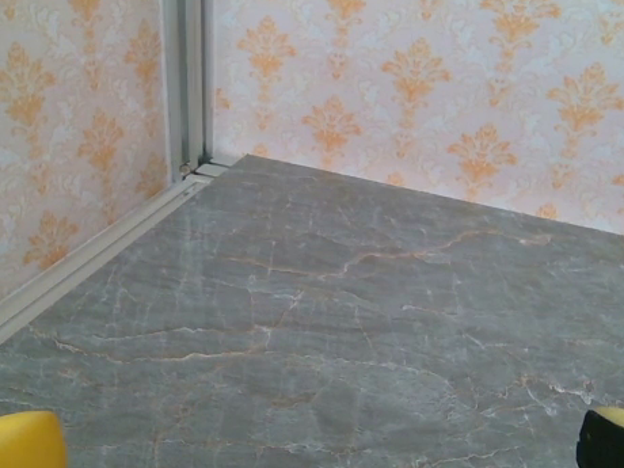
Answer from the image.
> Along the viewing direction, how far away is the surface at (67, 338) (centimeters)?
28.5cm.
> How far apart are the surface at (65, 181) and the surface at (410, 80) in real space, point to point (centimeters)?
30.4cm.
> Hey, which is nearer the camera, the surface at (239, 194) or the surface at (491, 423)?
The surface at (491, 423).
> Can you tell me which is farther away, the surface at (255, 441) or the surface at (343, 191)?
The surface at (343, 191).
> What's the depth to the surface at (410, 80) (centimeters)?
48.0cm.
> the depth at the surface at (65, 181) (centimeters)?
41.7cm.
